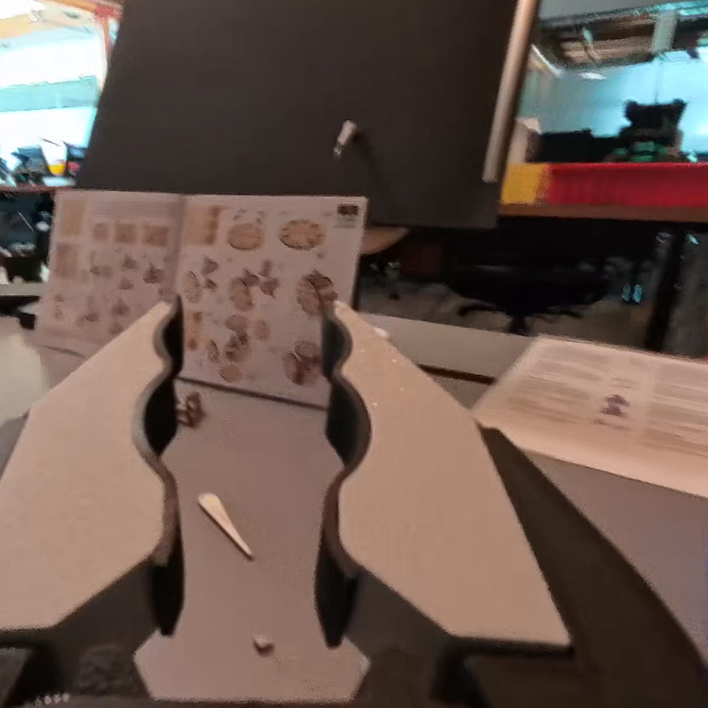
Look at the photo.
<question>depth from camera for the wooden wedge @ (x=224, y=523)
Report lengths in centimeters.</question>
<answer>30.2 centimeters</answer>
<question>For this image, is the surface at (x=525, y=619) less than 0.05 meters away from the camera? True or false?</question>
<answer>false</answer>
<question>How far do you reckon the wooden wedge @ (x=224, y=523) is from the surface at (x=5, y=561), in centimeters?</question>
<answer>24.9 centimeters</answer>
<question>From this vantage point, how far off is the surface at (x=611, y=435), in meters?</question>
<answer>0.451 meters</answer>
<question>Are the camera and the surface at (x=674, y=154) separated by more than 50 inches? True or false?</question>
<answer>true</answer>
